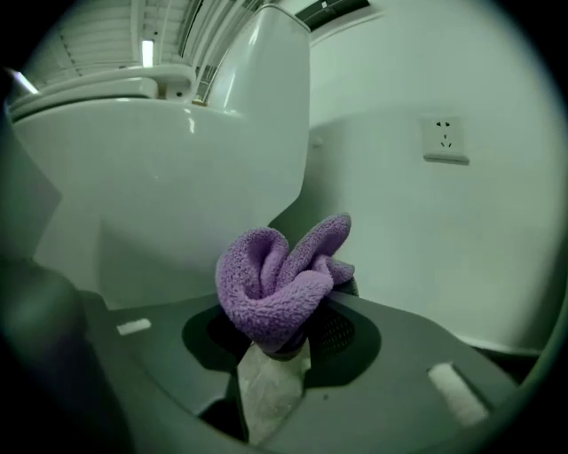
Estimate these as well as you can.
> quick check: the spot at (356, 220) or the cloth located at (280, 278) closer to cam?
The cloth located at (280, 278).
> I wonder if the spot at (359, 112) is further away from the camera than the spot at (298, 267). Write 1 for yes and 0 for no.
1
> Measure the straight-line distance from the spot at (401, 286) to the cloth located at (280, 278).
274 mm.
